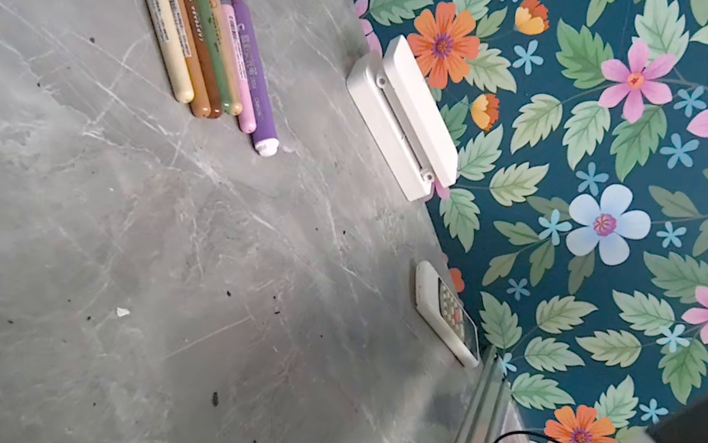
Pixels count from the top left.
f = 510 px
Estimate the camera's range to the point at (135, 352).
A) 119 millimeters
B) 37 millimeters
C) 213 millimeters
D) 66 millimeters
C

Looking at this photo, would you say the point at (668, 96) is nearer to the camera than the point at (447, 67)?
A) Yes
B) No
A

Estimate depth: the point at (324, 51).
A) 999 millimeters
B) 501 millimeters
B

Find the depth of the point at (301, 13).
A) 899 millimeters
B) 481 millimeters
B

